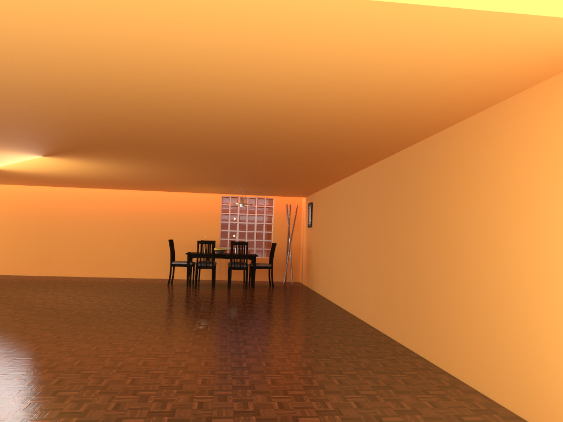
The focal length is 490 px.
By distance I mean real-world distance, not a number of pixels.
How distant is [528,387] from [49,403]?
2.44 m

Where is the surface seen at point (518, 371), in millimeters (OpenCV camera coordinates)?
(1243, 842, 2561)

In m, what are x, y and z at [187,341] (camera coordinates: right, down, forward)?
(-0.79, 1.09, 4.06)

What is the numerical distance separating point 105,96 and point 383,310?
318 centimetres

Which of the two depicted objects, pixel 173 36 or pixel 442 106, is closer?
pixel 173 36

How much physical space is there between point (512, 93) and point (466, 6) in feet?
3.69

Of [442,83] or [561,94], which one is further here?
[442,83]

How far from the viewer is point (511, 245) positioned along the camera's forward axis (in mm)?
2665

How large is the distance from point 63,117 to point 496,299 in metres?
3.16

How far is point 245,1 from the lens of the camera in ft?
5.66

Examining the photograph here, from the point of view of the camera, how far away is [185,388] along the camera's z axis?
281 centimetres

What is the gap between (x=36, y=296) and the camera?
6.47m

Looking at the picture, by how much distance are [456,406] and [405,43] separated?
1924mm

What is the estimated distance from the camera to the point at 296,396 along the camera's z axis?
2.73 metres

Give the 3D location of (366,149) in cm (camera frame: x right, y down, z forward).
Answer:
(77, -56, 440)

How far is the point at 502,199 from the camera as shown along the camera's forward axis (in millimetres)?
2773

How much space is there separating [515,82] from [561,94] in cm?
23

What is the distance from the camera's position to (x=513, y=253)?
2.65 meters

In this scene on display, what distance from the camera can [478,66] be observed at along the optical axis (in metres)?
2.27

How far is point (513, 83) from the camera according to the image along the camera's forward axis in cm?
250

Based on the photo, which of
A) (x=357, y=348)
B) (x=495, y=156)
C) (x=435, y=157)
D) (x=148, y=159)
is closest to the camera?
(x=495, y=156)

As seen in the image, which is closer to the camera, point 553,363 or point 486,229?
point 553,363

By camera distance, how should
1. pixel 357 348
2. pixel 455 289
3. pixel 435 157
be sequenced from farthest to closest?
pixel 357 348 → pixel 435 157 → pixel 455 289
